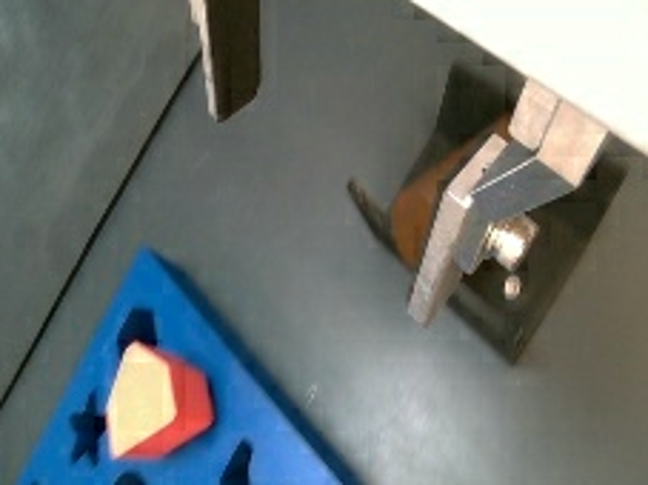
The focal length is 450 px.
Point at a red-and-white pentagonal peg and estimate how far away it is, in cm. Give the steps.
Pixel: (158, 400)
Edges: (109, 400), (209, 400)
Span in the image = 209 - 109 = 100 px
True span ~ 6.5 cm
Distance = focal length * true span / span in the image = 450 * 6.5 / 100 = 29.2 cm
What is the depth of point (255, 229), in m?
0.40
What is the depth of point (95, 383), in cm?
37.0
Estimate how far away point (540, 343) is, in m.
0.29
